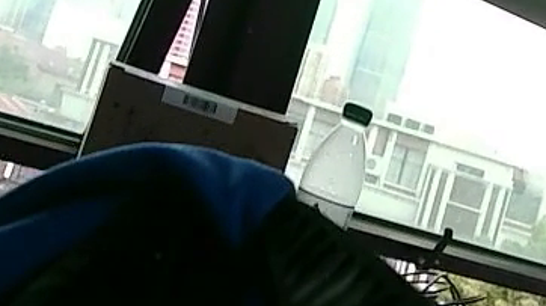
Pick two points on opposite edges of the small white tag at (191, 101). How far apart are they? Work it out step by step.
Physical span: about 6.4 cm
Edge pixels: (163, 92), (233, 115)
Span in the image = sqrt((233 - 163)^2 + (115 - 92)^2) = 74 px
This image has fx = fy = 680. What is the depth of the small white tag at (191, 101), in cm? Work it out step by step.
Distance = focal length * physical span / span in the image = 680 * 6.4 / 74 = 58.8 cm
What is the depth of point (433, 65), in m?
0.960
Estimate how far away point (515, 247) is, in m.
1.048
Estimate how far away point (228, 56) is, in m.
0.713
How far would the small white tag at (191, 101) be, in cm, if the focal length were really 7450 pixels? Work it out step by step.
Distance = focal length * physical span / span in the image = 7450 * 6.4 / 74 = 644.3 cm
